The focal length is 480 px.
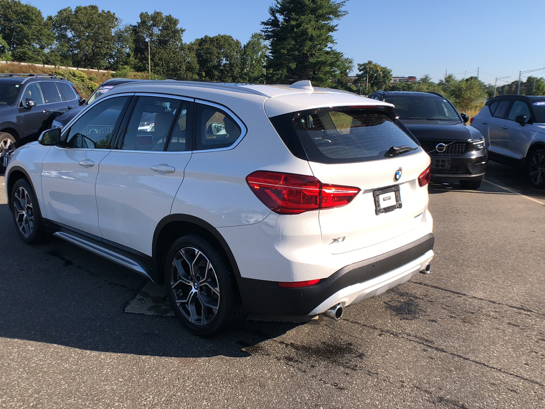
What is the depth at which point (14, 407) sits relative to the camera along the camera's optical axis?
2.62m

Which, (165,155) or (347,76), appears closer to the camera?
(165,155)

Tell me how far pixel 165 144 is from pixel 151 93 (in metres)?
0.60

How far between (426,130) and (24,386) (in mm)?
7714

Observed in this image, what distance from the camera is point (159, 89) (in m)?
3.92

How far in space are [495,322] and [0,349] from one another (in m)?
3.68

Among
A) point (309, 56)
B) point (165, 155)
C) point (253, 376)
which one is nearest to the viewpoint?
point (253, 376)

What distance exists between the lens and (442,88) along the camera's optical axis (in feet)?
216

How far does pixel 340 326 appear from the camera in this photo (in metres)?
3.72

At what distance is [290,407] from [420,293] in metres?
2.14

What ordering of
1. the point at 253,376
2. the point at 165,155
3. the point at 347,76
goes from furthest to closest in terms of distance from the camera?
the point at 347,76 → the point at 165,155 → the point at 253,376

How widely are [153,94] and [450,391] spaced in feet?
10.0

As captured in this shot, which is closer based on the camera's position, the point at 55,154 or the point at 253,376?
the point at 253,376

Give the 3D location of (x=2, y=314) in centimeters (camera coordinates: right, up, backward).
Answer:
(-211, -86, -369)

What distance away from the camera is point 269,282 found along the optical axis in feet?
9.69

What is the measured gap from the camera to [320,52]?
180 ft

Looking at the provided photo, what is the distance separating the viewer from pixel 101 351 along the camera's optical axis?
127 inches

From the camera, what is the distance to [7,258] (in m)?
4.91

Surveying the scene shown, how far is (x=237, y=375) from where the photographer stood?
9.90ft

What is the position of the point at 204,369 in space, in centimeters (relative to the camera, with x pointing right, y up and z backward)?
(-44, -106, -307)

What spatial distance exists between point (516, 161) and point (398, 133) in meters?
8.16

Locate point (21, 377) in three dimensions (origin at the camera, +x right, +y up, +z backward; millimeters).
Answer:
(-1543, -1063, -2902)
